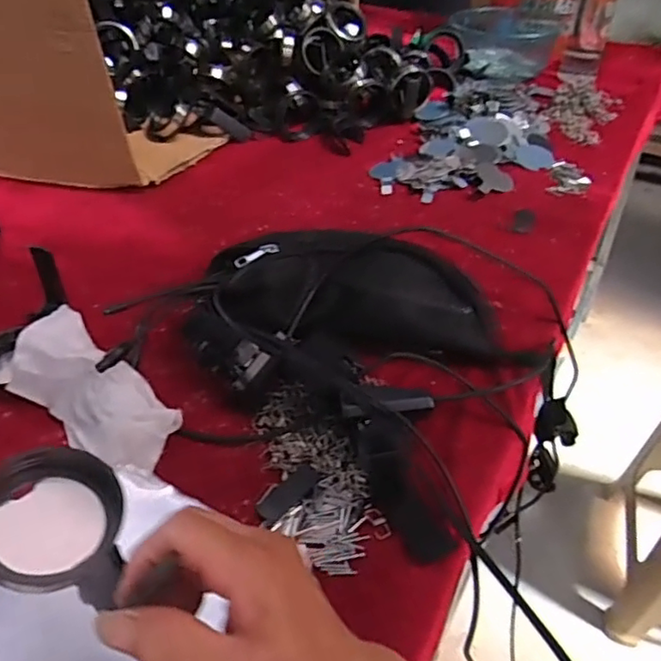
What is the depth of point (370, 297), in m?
0.527
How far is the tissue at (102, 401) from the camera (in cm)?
49.3
